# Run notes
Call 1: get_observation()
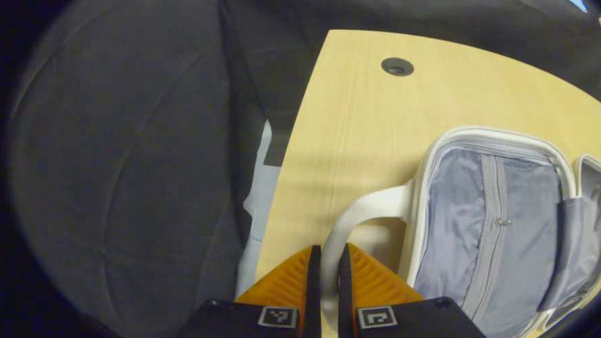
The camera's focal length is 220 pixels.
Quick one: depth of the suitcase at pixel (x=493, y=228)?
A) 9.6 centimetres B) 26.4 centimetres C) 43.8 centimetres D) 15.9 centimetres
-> D
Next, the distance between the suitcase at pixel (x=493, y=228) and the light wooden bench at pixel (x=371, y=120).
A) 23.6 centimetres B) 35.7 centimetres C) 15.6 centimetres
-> A
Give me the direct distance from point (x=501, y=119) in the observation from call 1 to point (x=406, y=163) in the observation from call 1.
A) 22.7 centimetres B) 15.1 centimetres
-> A
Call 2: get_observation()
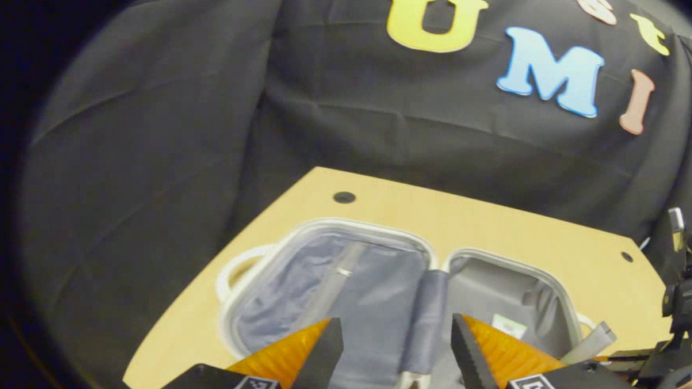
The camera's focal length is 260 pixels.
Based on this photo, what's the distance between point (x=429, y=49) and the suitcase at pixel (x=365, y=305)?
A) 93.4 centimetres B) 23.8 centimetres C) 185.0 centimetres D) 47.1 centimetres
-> A
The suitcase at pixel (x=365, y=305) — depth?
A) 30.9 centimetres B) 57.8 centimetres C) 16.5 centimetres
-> A
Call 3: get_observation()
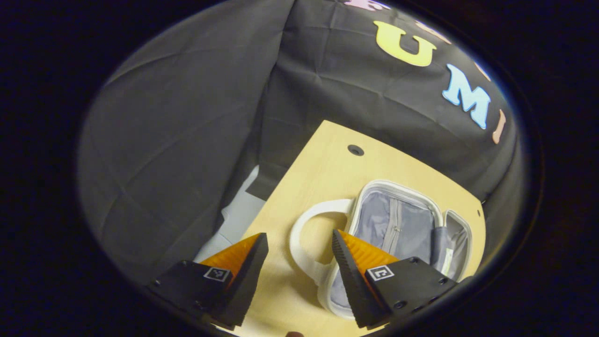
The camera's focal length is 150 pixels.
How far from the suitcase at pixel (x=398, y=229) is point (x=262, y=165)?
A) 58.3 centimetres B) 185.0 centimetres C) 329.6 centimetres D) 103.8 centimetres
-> D
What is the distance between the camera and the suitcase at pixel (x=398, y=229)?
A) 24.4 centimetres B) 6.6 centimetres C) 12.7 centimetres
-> A
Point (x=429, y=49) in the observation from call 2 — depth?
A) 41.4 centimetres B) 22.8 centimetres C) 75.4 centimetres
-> C
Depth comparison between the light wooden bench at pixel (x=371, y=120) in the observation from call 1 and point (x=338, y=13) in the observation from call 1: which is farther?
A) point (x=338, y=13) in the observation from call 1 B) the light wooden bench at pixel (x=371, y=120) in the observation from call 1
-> A
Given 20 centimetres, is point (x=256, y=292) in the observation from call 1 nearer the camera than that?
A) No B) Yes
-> B
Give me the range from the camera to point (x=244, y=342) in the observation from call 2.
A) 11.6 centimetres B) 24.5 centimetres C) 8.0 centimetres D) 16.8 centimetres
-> B
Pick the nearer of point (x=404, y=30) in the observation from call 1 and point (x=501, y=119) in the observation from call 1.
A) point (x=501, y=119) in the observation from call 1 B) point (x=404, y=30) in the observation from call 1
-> A
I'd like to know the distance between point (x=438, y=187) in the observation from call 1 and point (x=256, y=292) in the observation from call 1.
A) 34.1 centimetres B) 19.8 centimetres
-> B
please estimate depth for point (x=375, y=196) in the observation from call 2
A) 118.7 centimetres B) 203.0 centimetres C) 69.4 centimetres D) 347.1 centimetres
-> C
